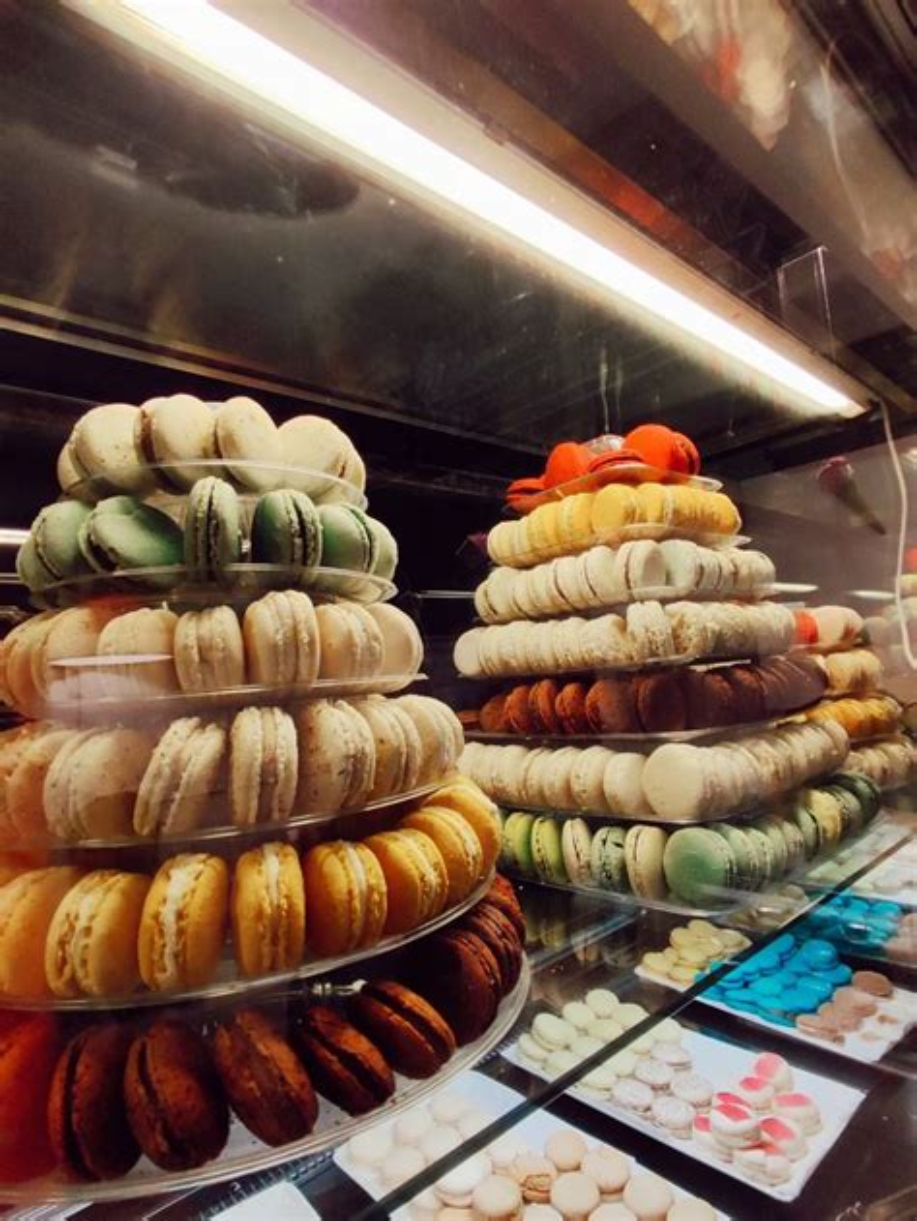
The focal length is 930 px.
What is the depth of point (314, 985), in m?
0.374
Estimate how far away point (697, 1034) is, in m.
0.706
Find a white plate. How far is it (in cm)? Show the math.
Location: (722, 1078)
Edges: (505, 1055), (842, 1129)
Size in pixels = √((842 - 505)² + (1129 - 1055)²) = 345 px
Actual size ≈ 24.2 cm
Depth = focal length × actual size / size in pixels = 930 × 24.2 / 345 = 65.2 cm
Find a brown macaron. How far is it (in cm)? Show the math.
Location: (91, 1105)
Edges: (91, 1181), (93, 1026)
Size in pixels = √((93 - 91)² + (1181 - 1026)²) = 155 px
Actual size ≈ 5.6 cm
Depth = focal length × actual size / size in pixels = 930 × 5.6 / 155 = 33.6 cm
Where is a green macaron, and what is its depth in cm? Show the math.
Location: (128, 536)
Edges: (80, 531), (180, 542)
Size in pixels = √((180 - 80)² + (542 - 531)²) = 101 px
Actual size ≈ 4.4 cm
Depth = focal length × actual size / size in pixels = 930 × 4.4 / 101 = 40.5 cm
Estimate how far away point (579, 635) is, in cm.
74.7
